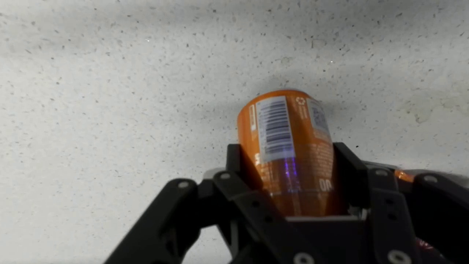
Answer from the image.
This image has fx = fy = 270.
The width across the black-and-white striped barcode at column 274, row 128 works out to 0.018 meters.
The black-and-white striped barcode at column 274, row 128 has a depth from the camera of 0.145 meters.
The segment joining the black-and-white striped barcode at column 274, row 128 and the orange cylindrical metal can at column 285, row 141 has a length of 0.010 meters.
